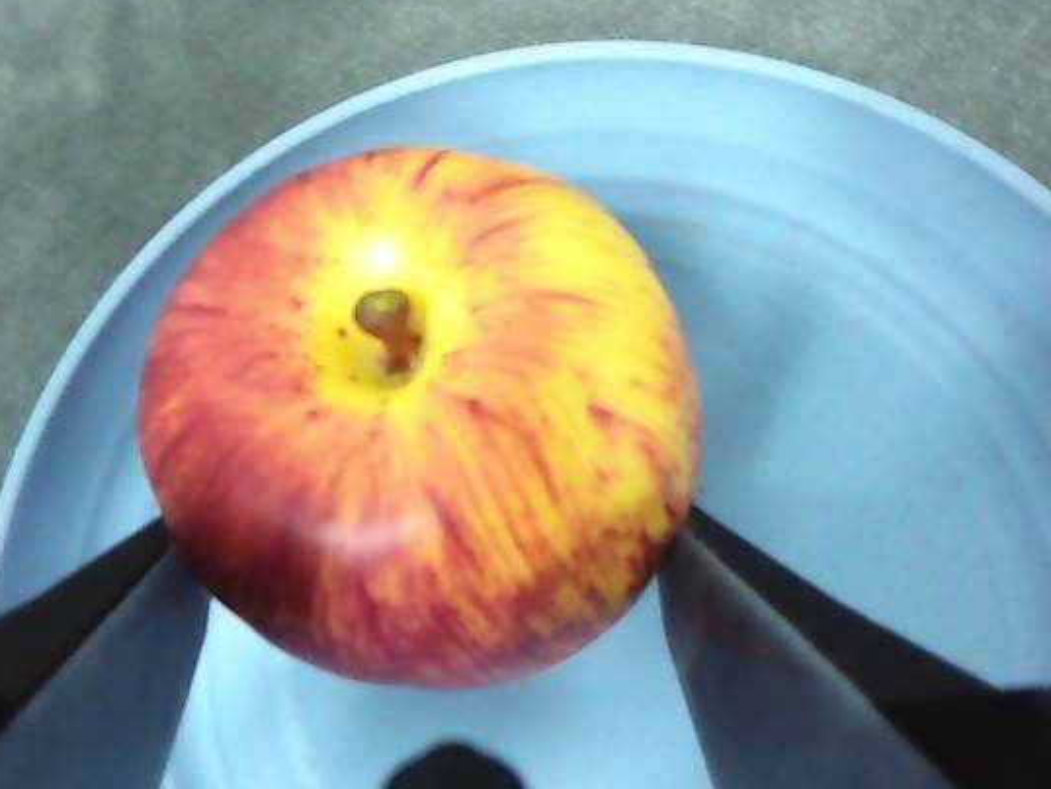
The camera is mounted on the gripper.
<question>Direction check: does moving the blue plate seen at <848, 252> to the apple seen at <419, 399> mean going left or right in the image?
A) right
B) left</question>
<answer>B</answer>
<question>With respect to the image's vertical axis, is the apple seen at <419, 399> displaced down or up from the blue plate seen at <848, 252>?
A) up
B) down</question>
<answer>B</answer>
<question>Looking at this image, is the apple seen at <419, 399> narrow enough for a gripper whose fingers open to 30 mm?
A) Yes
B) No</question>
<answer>B</answer>
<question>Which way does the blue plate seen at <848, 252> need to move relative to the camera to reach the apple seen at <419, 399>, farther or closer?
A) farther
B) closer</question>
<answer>B</answer>
